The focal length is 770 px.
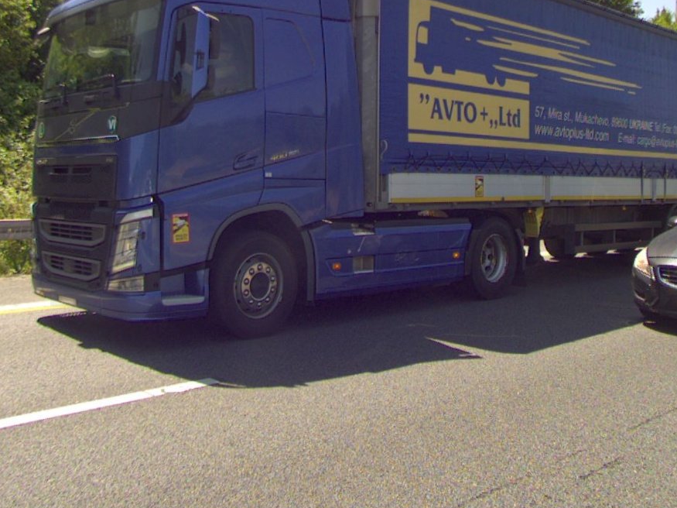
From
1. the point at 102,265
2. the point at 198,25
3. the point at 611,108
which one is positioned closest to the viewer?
the point at 198,25

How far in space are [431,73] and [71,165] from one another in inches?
160

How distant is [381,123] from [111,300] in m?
3.35

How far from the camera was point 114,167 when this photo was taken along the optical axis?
7083 millimetres

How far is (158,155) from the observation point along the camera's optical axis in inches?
255

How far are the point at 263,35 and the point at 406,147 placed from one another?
83.4 inches

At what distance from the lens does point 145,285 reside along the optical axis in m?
6.69

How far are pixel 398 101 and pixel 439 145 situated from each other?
830 mm

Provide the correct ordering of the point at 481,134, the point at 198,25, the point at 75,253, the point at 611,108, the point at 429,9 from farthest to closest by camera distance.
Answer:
the point at 611,108 > the point at 481,134 > the point at 429,9 > the point at 75,253 > the point at 198,25

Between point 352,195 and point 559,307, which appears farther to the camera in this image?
point 559,307

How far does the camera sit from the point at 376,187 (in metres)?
8.31

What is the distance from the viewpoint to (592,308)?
29.9 ft

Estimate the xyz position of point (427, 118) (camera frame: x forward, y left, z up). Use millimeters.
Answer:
(8683, -1008, 1483)

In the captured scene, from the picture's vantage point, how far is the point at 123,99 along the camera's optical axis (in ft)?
22.3

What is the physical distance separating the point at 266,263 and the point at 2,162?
8996 millimetres

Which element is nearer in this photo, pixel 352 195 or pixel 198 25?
pixel 198 25

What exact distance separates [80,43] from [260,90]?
93.6 inches

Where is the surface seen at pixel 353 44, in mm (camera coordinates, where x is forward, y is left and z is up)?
(7895, -159, 2107)

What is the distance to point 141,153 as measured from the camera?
661 centimetres

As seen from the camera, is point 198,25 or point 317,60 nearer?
point 198,25

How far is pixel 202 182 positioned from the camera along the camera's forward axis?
21.9ft

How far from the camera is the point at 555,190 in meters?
10.7

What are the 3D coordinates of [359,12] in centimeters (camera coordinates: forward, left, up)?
(786, -22, 243)
